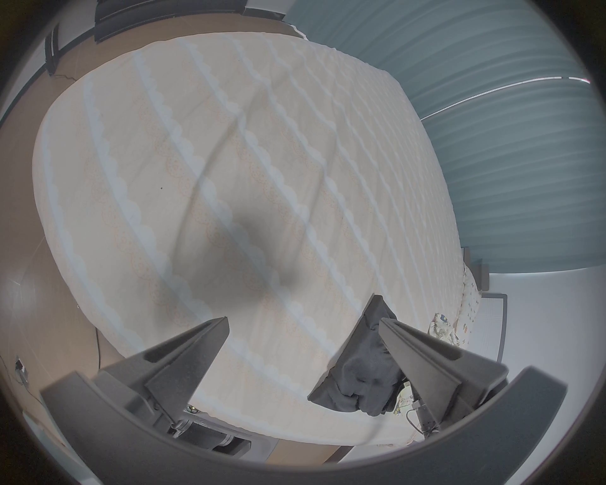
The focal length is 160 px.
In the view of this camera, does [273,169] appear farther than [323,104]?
No

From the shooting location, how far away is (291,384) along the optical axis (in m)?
0.17

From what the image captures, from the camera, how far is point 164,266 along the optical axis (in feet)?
0.39

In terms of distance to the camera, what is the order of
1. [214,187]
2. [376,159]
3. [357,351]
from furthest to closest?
[376,159], [357,351], [214,187]

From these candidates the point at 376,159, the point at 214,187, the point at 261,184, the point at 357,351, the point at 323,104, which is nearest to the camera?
the point at 214,187

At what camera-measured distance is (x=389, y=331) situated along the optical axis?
0.254 ft

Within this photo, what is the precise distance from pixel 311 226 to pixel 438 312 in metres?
0.73

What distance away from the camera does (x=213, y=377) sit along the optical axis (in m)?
0.13

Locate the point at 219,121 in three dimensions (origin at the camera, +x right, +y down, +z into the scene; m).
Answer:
(-0.094, -0.138, 0.148)

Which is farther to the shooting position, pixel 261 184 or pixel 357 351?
pixel 357 351

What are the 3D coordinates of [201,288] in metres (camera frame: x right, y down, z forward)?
(-0.093, 0.042, 0.135)

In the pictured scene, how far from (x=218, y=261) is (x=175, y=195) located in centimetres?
7.5

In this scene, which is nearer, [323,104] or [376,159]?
[323,104]

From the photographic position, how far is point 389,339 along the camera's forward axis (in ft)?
0.25

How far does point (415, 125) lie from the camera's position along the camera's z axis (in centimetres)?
60.1

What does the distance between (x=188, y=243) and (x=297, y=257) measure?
0.381 ft

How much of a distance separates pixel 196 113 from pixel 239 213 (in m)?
0.13

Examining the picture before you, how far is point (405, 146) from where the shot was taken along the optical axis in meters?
0.44

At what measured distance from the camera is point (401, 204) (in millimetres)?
358

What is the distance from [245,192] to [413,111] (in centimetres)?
113.2

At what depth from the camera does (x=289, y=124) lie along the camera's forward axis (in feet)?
0.66

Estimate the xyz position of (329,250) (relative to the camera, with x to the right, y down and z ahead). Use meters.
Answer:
(0.037, 0.010, 0.220)

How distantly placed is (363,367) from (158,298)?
307 millimetres
